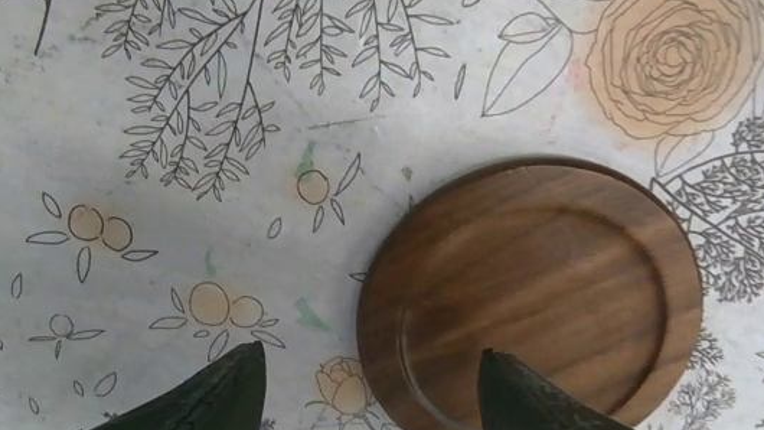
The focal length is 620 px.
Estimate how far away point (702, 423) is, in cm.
18.3
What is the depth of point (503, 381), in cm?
12.3
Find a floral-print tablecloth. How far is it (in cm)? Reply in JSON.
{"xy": [55, 153], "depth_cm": 14.9}
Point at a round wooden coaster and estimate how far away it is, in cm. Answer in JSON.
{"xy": [531, 305], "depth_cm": 16.0}
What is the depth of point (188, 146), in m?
0.148
